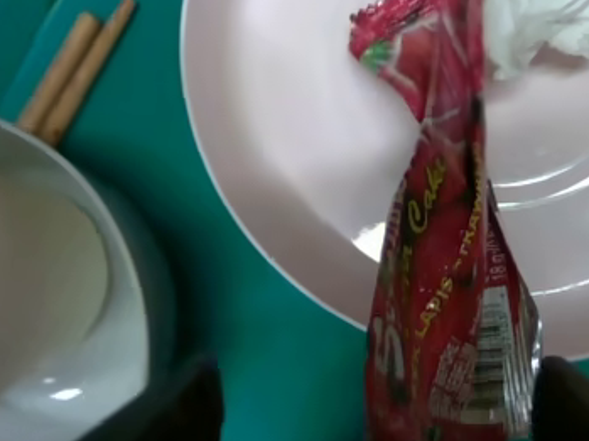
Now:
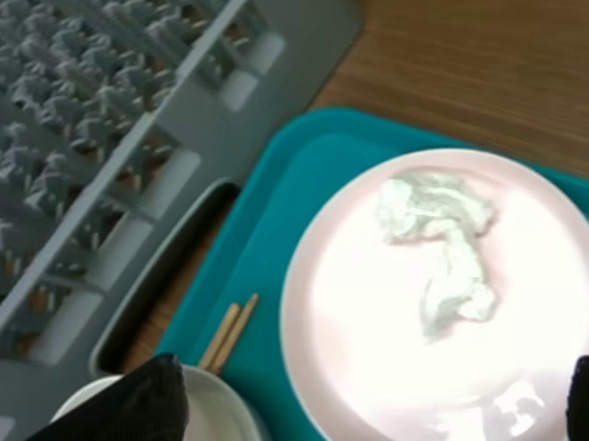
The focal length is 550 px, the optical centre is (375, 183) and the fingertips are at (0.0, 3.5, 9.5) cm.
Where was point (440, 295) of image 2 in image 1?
[523, 3]
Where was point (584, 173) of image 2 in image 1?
out of view
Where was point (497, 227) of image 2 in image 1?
out of view
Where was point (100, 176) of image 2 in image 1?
out of view
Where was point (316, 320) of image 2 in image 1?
[250, 51]
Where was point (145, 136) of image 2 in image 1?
out of view
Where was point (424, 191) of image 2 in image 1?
out of view
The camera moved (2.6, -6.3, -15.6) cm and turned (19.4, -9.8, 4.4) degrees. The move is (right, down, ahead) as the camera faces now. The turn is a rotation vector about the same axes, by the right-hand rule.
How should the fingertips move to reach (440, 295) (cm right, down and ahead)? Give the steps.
In image 1: (523, 3)
Lens distortion: small
With the camera's turn undone = (523, 3) rotated by (-19.4, 9.8, -4.4) degrees = (611, 176)
Shift in x = 611 - 440 = 171 px
Pixels from centre = 611 - 375 = 236 px
Depth = (focal length × move right - pixels from centre × move ahead) / shift = (550 × 2.6 - 236 × (-15.6)) / 171 = (1430 - (-3681.6)) / 171 = 5111.6 / 171 = 29.9 cm
Right of the camera = (x - centre x) × depth / focal length = (440 - 375) × 29.9 / 550 = 3.5 cm
Down from the camera = (y - centre y) × depth / focal length = (295 - 183) × 29.9 / 550 = 6.1 cm
Offset = (right, down, depth) - fingertips = (3.5, 6.1, 29.9) - (0.0, 3.5, 9.5) = (3.5, 2.6, 20.4) cm
Between the fingers? no
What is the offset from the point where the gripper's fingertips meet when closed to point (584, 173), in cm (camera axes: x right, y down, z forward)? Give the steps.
In image 1: out of view, so can't triangulate
Estimated depth ≈ 32.9 cm
Right of the camera = (x - centre x) × depth / focal length = (584 - 375) × 32.9 / 550 = 12.5 cm
Down from the camera = (y - centre y) × depth / focal length = (173 - 183) × 32.9 / 550 = -0.6 cm
Offset = (right, down, depth) - fingertips = (12.5, -0.6, 32.9) - (0.0, 3.5, 9.5) = (12.5, -4.1, 23.4) cm
Between the fingers? no
